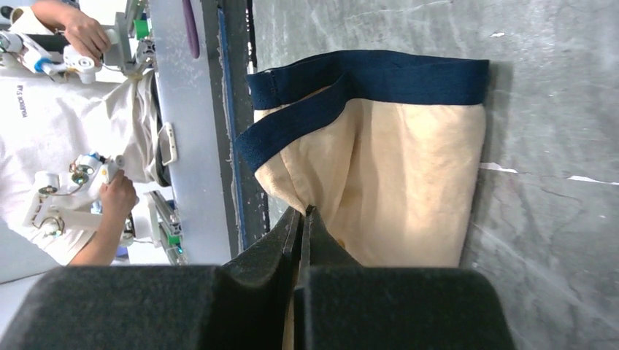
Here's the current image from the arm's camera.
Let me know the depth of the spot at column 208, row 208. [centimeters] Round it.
Approximately 50 centimeters.
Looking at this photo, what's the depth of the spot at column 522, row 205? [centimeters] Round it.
Approximately 12 centimeters.
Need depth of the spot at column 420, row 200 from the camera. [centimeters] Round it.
Approximately 13 centimeters.
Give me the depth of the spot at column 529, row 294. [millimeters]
Approximately 118 millimeters.
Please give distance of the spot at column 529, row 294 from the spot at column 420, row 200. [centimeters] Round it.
Approximately 5 centimeters.
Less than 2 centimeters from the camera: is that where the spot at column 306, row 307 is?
No.
